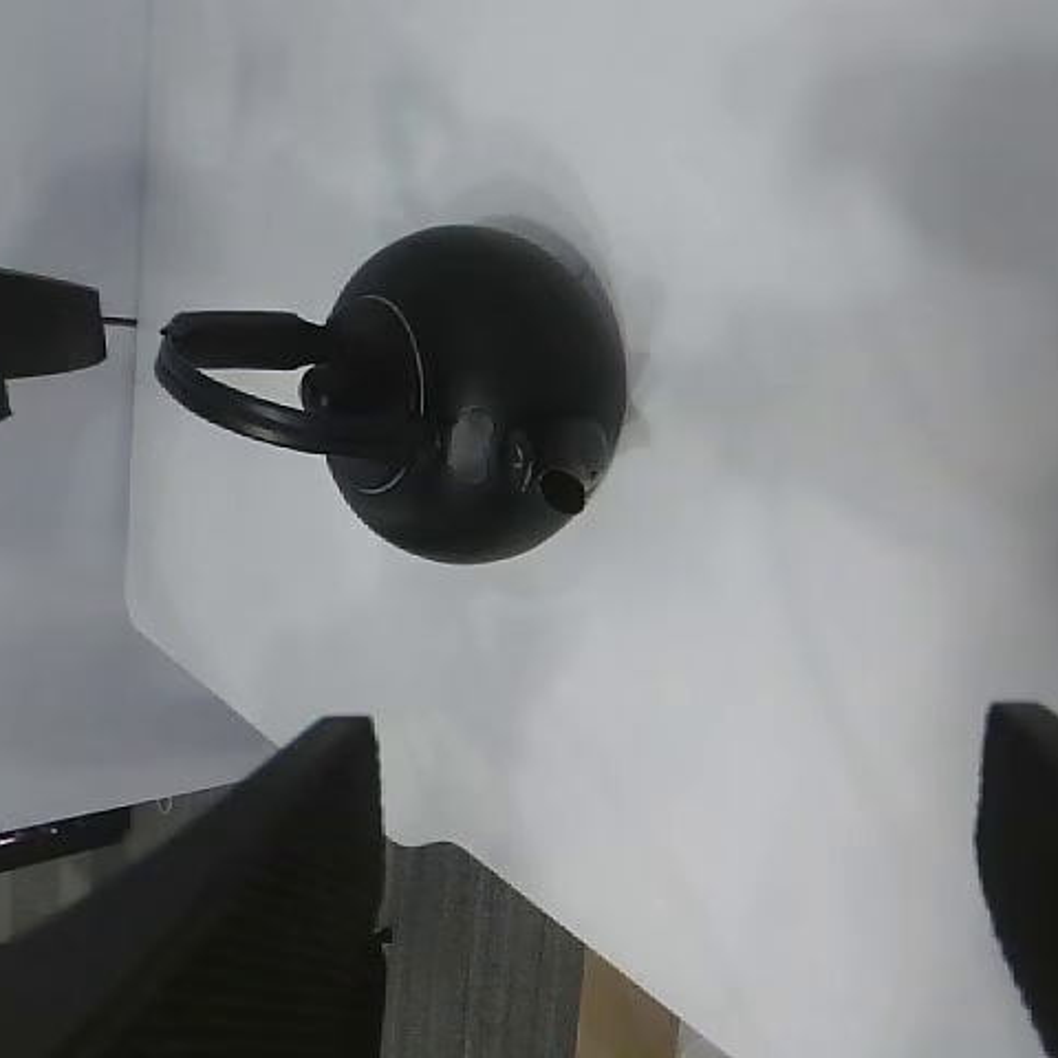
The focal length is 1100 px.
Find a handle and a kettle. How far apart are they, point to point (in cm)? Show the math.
Handle: at (201, 342), depth ≈ 36.2 cm
Kettle: at (461, 391), depth ≈ 38.8 cm
Offset in the image plane ≈ 8.1 cm
Depth offset = 38.8 − 36.2 = 2.6 cm
Total distance = √(offset in the image plane² + depth offset²) = √(8.1² + 2.6²) = 8.5 cm
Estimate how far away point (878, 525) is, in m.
0.351
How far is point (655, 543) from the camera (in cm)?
41.4
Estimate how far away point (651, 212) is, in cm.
42.0
